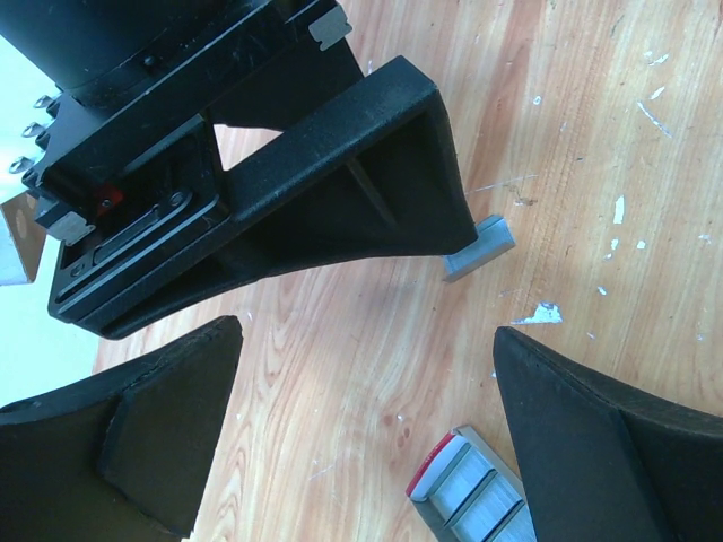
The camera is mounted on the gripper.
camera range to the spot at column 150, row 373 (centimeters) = 9.3
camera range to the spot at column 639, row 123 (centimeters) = 14.1
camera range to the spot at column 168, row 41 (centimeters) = 10.1
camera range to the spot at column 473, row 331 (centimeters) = 17.3
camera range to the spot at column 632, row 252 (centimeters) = 13.8
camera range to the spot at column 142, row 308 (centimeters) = 11.1
